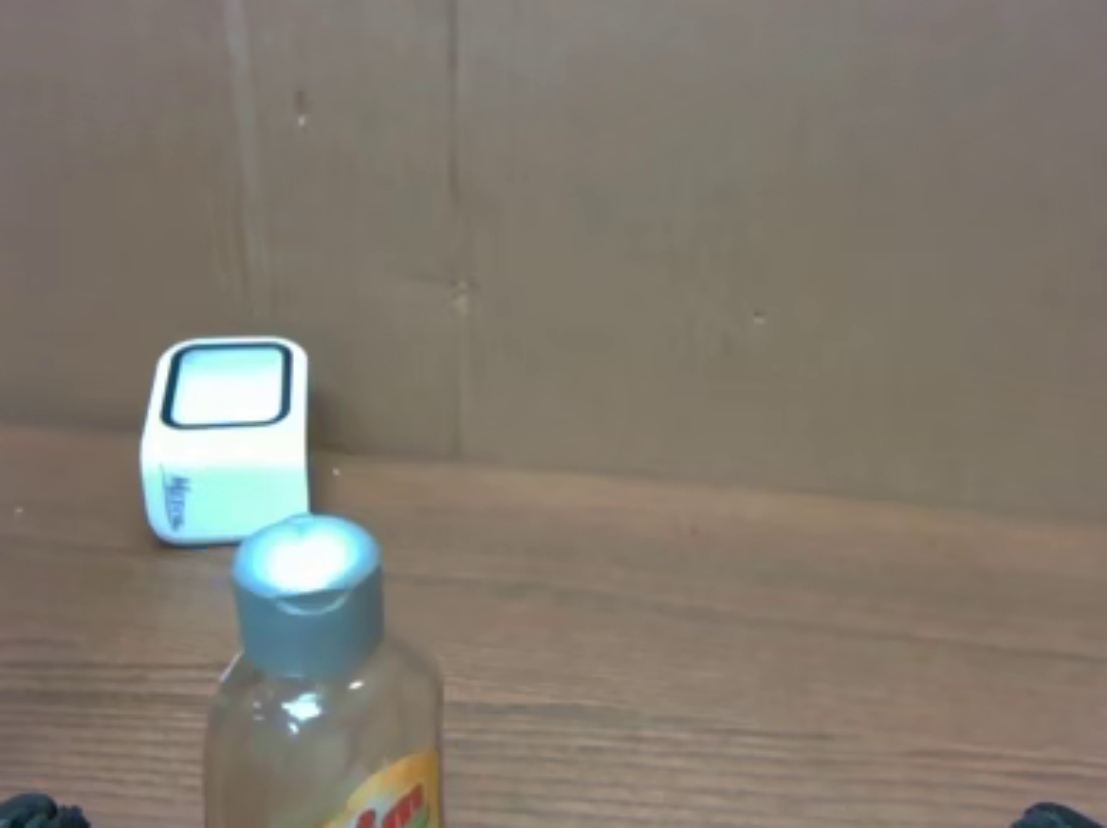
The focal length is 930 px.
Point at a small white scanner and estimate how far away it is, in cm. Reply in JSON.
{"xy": [231, 436], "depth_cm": 51.7}
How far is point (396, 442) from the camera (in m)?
0.66
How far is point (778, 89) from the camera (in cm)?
52.4
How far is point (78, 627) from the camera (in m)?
0.45
